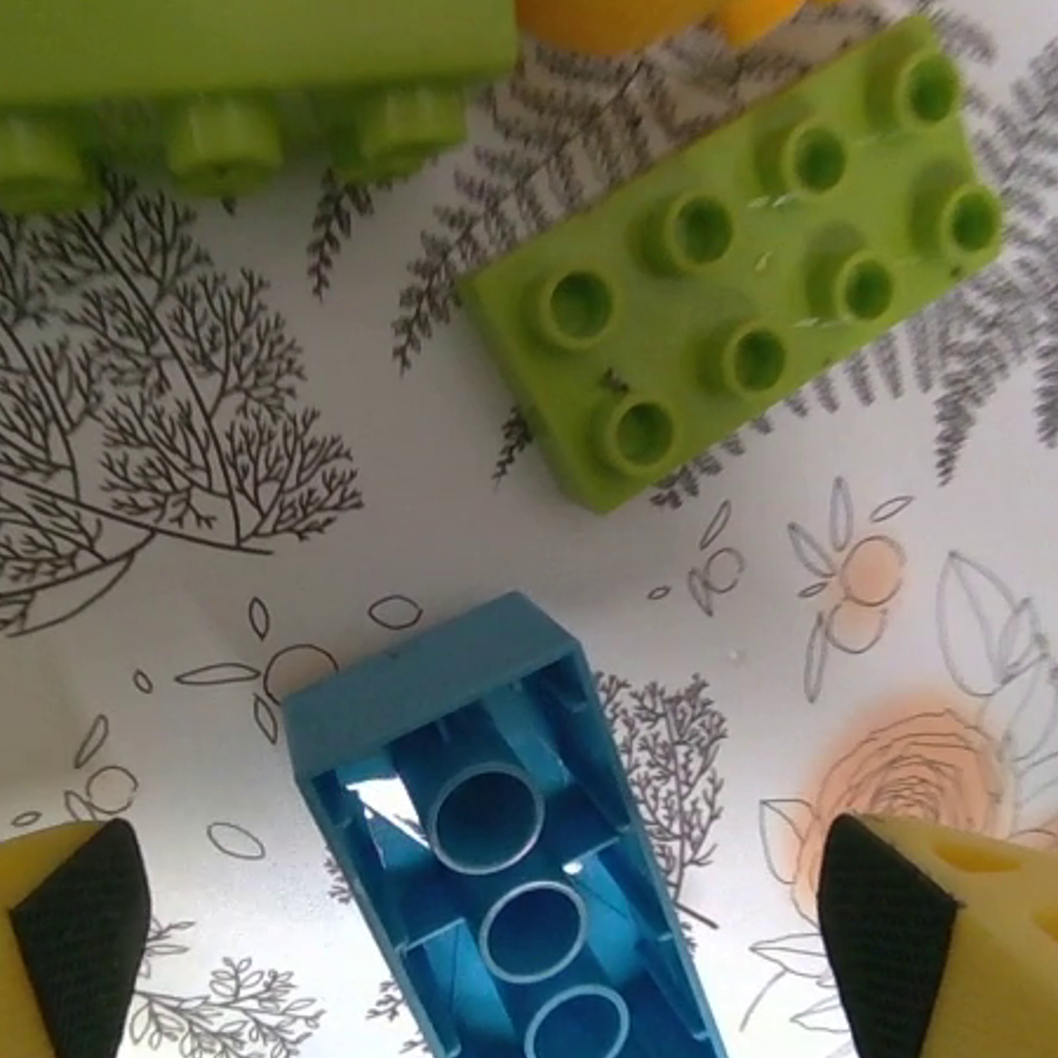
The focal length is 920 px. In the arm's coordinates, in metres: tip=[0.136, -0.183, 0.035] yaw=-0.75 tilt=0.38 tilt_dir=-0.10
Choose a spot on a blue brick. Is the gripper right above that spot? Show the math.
Blue brick: at (504, 878)
Going straight down, the gripper lands at: (469, 839)
Offset right in the image ≈ 0.005 m
Offset up in the image ≈ -0.007 m
Image right, in the arm's axes = (cos(yaw), sin(yaw)) = (cos(-0.75), sin(-0.75)) = (0.732, -0.682)
Image up, in the arm's axes = (-sin(yaw), cos(yaw)) = (0.682, 0.732)
Move = offset right * image right + offset up * image up = 0.005 * (0.732, -0.682) + (-0.007) * (0.682, 0.732) = (-0.001, -0.009) m
Target = tip + move = (0.136, -0.183) + (-0.001, -0.009) = (0.135, -0.192) m
Distance to move = sqrt((-0.001)^2 + (-0.009)^2) = 0.009 m
Lined up (within 0.02 m)? 0.009 < 0.02, so yes
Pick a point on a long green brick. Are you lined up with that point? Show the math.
Long green brick: at (104, 67)
Going straight down, the gripper lands at: (469, 839)
Offset right in the image ≈ -0.029 m
Offset up in the image ≈ 0.072 m
Image right, in the arm's axes = (cos(yaw), sin(yaw)) = (cos(-0.75), sin(-0.75)) = (0.732, -0.682)
Image up, in the arm's axes = (-sin(yaw), cos(yaw)) = (0.682, 0.732)
Move = offset right * image right + offset up * image up = -0.029 * (0.732, -0.682) + 0.072 * (0.682, 0.732) = (0.028, 0.072) m
Target = tip + move = (0.136, -0.183) + (0.028, 0.072) = (0.164, -0.111) m
Distance to move = sqrt(0.028^2 + 0.072^2) = 0.077 m
Lined up (within 0.02 m)? 0.077 >= 0.02, so no
